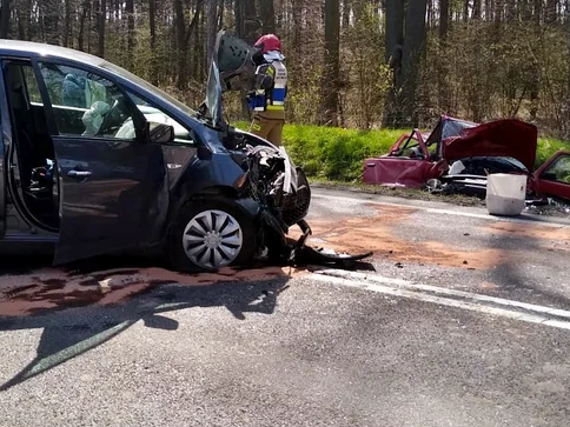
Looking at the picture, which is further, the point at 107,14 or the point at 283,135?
the point at 107,14

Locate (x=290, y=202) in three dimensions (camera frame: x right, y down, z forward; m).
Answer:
(0.04, -0.09, 6.93)

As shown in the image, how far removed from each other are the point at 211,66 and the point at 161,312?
313 cm

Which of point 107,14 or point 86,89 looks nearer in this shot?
point 86,89

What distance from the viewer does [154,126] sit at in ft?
19.7

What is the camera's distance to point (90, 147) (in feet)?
19.0

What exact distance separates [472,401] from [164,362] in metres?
1.58

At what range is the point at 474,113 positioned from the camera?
1765 cm

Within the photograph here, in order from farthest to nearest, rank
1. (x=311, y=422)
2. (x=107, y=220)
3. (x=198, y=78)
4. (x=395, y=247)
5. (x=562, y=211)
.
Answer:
(x=198, y=78)
(x=562, y=211)
(x=395, y=247)
(x=107, y=220)
(x=311, y=422)

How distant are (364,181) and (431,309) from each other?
7027mm

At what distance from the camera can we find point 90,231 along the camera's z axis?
19.1ft

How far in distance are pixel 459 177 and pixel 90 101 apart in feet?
21.6

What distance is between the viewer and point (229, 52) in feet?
27.5

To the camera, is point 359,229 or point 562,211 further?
point 562,211

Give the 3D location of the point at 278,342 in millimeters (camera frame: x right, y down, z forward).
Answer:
(-39, 729, 5026)

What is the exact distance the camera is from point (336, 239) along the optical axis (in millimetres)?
8169

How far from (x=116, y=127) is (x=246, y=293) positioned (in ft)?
4.78

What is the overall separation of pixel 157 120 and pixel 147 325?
162 cm

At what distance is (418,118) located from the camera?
17.7 meters

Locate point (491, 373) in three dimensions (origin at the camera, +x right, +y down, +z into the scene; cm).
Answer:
(107, 83, 468)

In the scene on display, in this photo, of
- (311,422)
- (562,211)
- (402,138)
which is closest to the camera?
(311,422)

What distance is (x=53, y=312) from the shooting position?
17.9 ft

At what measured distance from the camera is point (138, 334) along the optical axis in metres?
5.08
